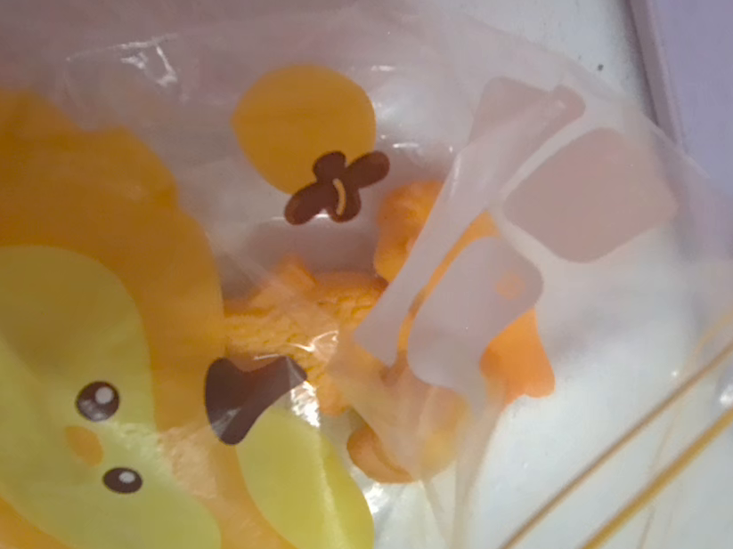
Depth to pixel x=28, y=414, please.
About 0.127m
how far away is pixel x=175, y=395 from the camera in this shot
About 0.130m
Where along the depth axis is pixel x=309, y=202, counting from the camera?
About 0.139m
